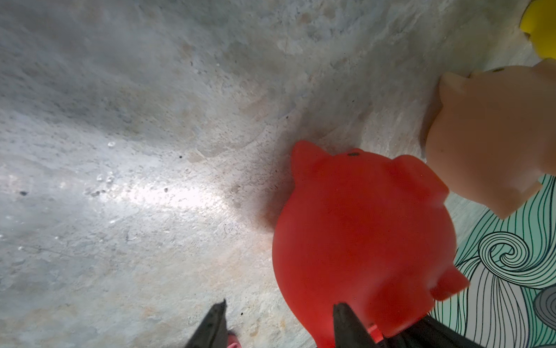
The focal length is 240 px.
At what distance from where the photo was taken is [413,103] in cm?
21.7

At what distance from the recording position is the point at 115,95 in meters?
0.100

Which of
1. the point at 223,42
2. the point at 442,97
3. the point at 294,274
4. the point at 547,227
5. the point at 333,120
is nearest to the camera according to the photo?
the point at 223,42

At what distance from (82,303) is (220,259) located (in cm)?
8.2

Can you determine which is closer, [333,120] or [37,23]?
[37,23]

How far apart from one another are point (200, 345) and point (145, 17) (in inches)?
4.45

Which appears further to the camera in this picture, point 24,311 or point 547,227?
point 547,227

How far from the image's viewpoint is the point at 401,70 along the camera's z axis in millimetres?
188

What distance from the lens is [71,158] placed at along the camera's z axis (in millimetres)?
102

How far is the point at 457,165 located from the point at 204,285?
238 mm

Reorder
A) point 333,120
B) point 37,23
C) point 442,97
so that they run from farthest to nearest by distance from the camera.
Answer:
point 442,97 > point 333,120 > point 37,23

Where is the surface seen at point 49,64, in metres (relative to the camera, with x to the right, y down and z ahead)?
(-0.083, -0.037, 0.087)

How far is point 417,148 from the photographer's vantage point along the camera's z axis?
26.0cm

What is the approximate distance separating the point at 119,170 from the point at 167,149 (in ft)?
0.076

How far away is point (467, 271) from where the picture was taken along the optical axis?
70.0cm

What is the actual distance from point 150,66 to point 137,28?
0.014 m

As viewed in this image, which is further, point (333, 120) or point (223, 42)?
point (333, 120)

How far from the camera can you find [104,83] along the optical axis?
0.318ft

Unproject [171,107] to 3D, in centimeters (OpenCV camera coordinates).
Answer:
(-5.1, -3.0, 11.4)

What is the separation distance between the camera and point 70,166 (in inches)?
4.07

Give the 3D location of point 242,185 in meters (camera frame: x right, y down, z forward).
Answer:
(-0.023, 0.008, 0.157)

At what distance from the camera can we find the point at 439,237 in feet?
0.391

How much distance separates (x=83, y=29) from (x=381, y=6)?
0.158 meters
